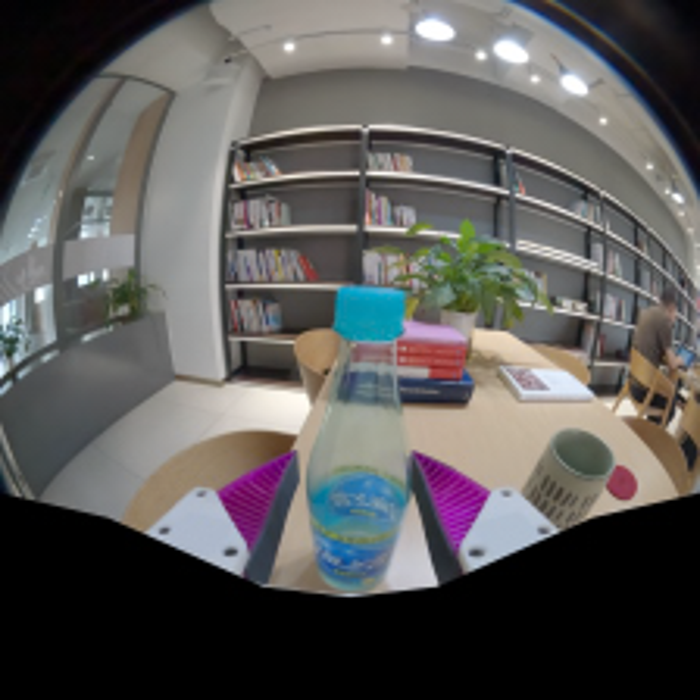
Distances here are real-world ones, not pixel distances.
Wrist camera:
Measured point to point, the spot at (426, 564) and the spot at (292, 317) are 2.23 m apart.
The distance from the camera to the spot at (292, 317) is 2.29 m.
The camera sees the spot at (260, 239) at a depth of 2.09 m.
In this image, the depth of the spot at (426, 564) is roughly 0.18 m.
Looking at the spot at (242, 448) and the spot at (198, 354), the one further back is the spot at (198, 354).
